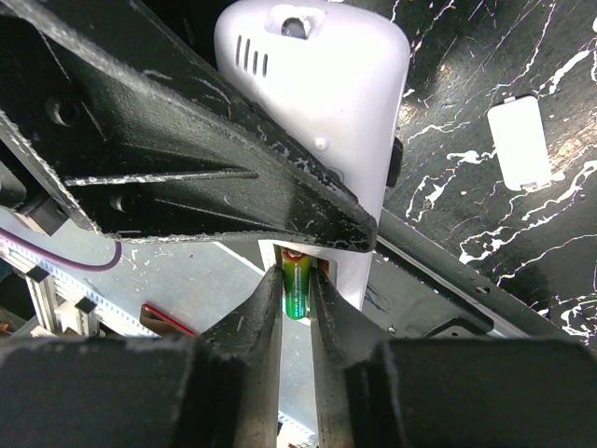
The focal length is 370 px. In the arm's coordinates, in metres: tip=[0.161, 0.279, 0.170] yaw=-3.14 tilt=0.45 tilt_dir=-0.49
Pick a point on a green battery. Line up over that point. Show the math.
Green battery: pixel (295, 261)
Going straight down, the gripper lands at: (297, 275)
Error right in the image: about 0.003 m
Error up in the image: about 0.017 m
Image right, in the arm's axes = (cos(yaw), sin(yaw)) = (cos(-3.14), sin(-3.14)) = (-1.000, -0.002)
Image up, in the arm's axes = (-sin(yaw), cos(yaw)) = (0.002, -1.000)
Move = error right * image right + error up * image up = 0.003 * (-1.000, -0.002) + 0.017 * (0.002, -1.000) = (-0.003, -0.017) m
New position = tip + move = (0.161, 0.279) + (-0.003, -0.017) = (0.158, 0.262) m
Distance to move = sqrt((-0.003)^2 + (-0.017)^2) = 0.017 m
Already lined up (within 0.02 m)? 0.017 < 0.02, so yes
